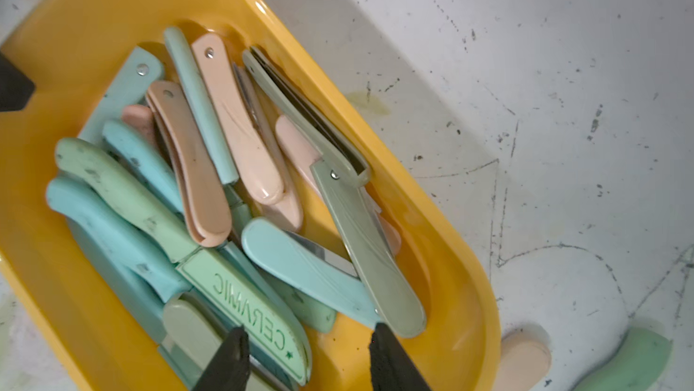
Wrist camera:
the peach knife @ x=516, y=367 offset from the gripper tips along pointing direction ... 2 inches
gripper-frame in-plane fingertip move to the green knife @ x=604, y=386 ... right: 6 inches, down: 3 inches
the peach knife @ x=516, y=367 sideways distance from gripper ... right: 4 inches
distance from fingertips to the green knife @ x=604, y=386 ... 7 inches
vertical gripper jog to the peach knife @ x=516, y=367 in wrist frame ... down: 3 inches
